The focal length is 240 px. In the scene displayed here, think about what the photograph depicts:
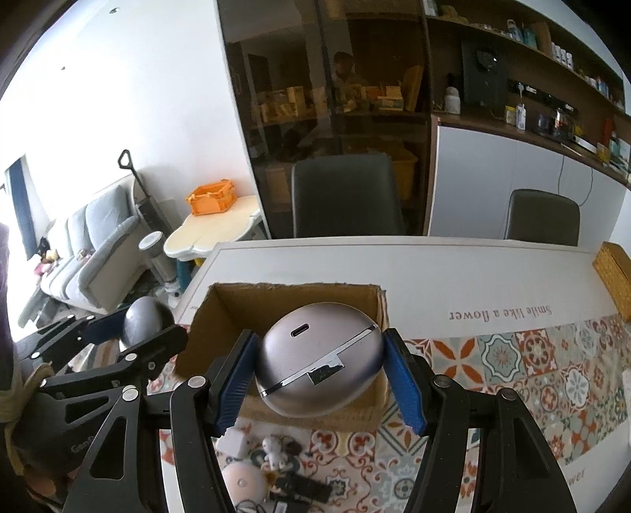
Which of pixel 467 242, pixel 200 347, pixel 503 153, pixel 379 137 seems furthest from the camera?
pixel 379 137

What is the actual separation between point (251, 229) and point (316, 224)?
1.662 feet

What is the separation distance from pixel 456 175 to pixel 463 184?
0.06 m

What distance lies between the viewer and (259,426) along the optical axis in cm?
30.3

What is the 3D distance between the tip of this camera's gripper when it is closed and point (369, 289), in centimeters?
16.2

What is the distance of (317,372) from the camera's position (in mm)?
90

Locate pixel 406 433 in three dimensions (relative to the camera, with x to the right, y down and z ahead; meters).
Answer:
(0.121, 0.226, 0.270)

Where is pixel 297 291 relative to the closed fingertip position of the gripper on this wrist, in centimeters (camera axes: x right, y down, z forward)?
(-2.7, -1.2, 16.8)

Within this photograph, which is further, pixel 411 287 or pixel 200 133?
pixel 200 133

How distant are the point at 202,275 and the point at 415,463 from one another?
613 millimetres

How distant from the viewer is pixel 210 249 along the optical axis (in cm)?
113.3

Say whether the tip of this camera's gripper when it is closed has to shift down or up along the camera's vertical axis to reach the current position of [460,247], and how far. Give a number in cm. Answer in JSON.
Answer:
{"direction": "up", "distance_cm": 9.7}

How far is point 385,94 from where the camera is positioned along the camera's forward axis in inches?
34.16

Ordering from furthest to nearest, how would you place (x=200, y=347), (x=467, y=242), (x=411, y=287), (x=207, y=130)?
(x=207, y=130) → (x=467, y=242) → (x=411, y=287) → (x=200, y=347)

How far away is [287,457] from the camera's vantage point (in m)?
0.26

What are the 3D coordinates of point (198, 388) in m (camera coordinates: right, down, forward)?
(-0.040, 0.039, 0.067)

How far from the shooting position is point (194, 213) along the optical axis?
57.00 inches

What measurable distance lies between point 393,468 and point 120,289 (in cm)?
203.5

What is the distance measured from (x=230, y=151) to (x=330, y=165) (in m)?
0.91

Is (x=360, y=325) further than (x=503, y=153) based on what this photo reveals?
No

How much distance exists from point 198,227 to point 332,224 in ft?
2.92

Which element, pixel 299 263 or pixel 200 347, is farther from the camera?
pixel 299 263

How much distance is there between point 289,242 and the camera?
64.0cm

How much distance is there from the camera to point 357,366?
9.2 centimetres

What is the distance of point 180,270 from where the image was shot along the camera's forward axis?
4.350 ft

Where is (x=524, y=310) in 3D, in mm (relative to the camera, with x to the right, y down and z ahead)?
(428, 81, 369)

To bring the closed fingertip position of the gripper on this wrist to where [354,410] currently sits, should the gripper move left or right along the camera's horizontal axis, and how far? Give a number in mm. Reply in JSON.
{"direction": "right", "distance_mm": 29}
